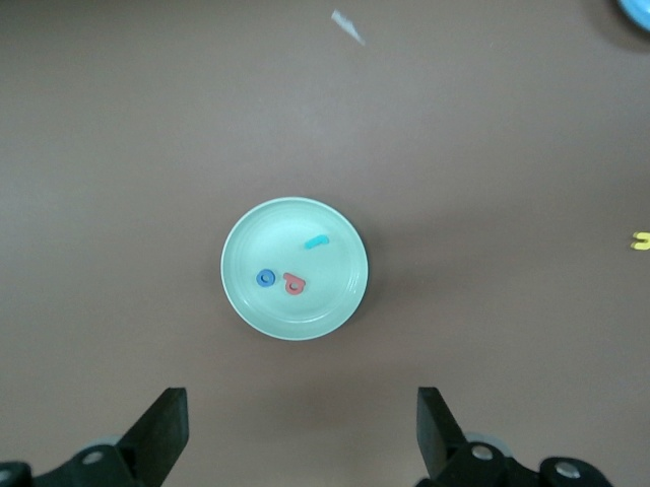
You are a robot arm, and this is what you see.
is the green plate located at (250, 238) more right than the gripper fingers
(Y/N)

N

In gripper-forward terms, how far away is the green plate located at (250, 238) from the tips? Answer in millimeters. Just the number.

382

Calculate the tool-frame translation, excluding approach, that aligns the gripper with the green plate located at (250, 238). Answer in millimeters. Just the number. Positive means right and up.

-97, 41

